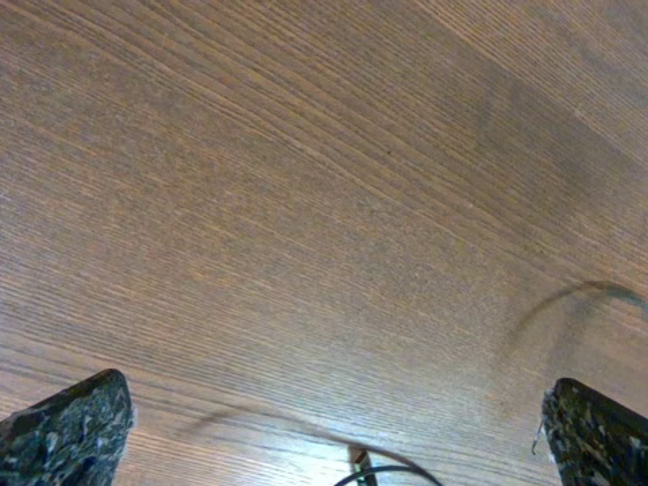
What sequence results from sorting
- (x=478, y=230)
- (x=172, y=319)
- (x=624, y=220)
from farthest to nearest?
(x=624, y=220) → (x=478, y=230) → (x=172, y=319)

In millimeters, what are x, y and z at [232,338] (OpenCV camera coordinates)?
(-51, 54, 250)

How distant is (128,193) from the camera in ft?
0.74

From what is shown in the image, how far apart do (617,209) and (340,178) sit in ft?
0.67

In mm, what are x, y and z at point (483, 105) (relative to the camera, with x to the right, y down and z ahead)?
(97, -83, 260)

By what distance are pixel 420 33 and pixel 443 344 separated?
0.625ft

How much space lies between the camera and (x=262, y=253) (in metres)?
0.24

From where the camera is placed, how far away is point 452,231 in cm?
27.0

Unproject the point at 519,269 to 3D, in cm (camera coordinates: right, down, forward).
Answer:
(13.1, 1.8, 28.6)

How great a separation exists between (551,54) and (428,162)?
0.347 feet

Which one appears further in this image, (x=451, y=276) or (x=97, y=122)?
(x=451, y=276)

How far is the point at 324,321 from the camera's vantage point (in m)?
0.26

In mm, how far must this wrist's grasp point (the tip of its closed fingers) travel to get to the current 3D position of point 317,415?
190

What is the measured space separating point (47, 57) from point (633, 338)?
0.41 meters

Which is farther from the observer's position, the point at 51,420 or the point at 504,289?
the point at 504,289

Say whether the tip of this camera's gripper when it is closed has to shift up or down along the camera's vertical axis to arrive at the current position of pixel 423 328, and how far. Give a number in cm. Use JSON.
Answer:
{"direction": "down", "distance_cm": 2.1}

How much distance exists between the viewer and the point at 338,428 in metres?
0.28

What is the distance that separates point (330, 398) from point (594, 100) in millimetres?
258

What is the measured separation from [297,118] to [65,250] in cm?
13.4

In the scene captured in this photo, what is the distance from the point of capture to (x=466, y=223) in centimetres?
27.1

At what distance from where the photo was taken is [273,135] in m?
0.23

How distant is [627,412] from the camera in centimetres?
7.5

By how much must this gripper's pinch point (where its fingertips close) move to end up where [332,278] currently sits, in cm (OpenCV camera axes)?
(0.1, -1.3, 16.2)

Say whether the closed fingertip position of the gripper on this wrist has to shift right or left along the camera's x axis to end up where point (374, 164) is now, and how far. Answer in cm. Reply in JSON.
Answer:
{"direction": "right", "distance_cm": 2.5}

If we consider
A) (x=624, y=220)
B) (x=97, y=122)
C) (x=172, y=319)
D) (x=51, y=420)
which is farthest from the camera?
(x=624, y=220)

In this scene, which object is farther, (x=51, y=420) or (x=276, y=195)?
(x=276, y=195)

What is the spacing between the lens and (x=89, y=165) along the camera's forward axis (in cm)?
21.8
